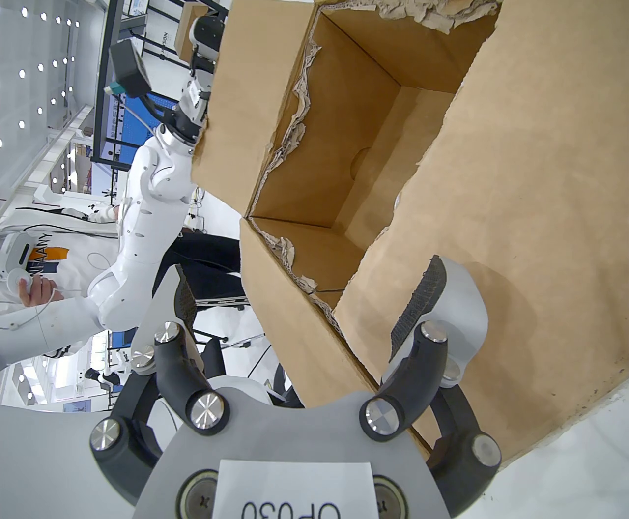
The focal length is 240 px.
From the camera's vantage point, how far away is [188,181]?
1.448ft

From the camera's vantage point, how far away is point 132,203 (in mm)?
451

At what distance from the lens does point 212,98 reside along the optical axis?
1.103ft

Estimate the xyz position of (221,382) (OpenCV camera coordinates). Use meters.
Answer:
(-0.168, 0.276, 0.496)

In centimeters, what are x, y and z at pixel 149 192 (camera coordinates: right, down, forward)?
(-28.1, -10.8, 43.3)

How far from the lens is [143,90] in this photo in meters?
0.30

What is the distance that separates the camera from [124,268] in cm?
52.2

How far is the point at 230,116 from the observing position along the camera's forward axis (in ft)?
1.03

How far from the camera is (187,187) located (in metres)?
0.46

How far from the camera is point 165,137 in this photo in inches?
14.67

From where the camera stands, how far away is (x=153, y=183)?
416 mm
